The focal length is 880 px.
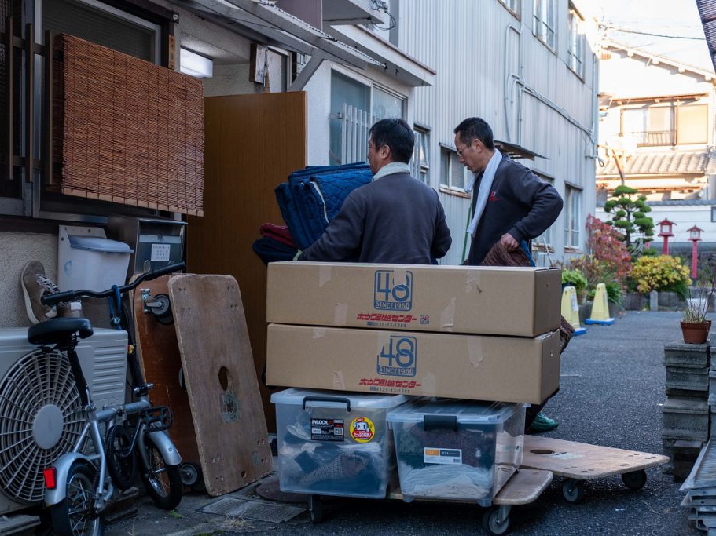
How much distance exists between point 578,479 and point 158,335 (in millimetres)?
2224

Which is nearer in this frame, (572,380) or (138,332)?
(138,332)

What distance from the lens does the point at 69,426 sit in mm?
3895

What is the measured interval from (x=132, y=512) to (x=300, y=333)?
115 centimetres

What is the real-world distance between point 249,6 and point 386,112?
156 inches

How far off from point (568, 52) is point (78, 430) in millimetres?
16999

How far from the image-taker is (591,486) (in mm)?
4712

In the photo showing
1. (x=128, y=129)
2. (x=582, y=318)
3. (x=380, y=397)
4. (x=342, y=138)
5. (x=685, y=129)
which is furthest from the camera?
(x=685, y=129)

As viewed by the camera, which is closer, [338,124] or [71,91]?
[71,91]

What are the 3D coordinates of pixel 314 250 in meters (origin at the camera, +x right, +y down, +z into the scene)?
(-0.21, -0.09, 4.33)

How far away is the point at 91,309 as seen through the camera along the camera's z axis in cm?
470

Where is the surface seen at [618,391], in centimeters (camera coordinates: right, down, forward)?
(238, 113, 796)

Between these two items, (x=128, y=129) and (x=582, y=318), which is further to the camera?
(x=582, y=318)

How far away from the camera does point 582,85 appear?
20.4m

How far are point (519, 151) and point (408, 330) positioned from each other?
327 inches

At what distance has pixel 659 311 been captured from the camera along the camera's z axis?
20.5m

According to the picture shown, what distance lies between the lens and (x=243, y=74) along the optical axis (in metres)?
6.40

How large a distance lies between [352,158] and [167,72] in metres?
2.62

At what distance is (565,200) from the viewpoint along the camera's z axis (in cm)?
1872

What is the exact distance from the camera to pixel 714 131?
121 feet

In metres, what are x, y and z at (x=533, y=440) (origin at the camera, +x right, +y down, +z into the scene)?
(1.00, 0.98, 4.97)

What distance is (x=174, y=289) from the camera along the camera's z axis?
4.38 metres

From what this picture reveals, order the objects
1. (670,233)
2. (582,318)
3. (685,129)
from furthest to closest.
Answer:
(685,129), (670,233), (582,318)
